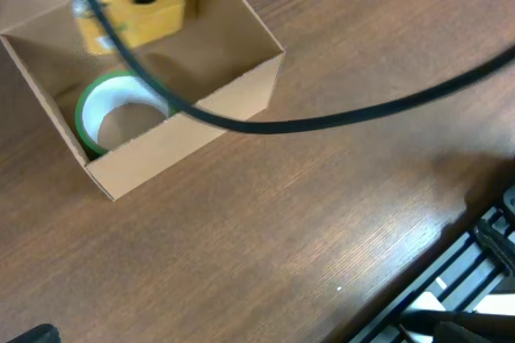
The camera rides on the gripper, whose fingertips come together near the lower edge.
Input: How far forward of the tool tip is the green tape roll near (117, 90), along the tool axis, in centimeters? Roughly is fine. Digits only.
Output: 32
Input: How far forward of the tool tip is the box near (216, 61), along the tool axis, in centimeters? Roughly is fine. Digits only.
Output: 38
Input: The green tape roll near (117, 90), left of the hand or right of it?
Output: left
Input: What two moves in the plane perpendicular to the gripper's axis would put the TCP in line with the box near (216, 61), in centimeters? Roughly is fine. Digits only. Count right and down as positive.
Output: (-4, -4)
